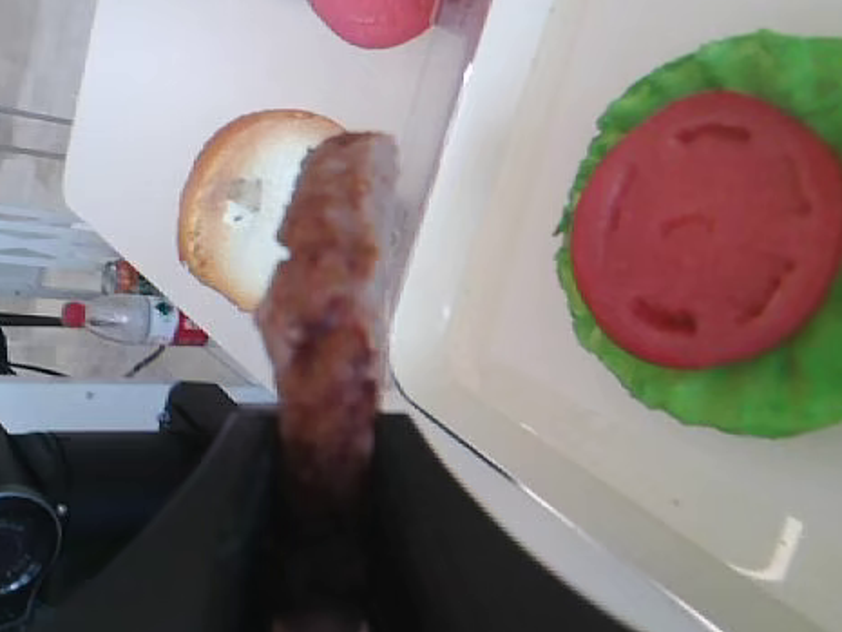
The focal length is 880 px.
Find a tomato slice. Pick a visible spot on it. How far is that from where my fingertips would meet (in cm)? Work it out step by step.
Where the fingertips would meet: pixel (318, 470), depth ~ 12.2 cm
Tomato slice: pixel (712, 229), depth ~ 26.2 cm
Forward = object depth - fingertip depth = 26.2 - 12.2 = 14.0 cm
Right of the fingertips ~ 11.5 cm
Down from the fingertips ~ -4.3 cm
Distance = sqrt(forward**2 + right**2 + down**2) = sqrt(14.0**2 + 11.5**2 + (-4.3)**2) = 18.6 cm
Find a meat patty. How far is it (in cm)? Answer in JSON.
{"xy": [323, 308], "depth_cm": 10.8}
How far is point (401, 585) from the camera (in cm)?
8.5
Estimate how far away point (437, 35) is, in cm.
37.0
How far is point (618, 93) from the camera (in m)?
0.325
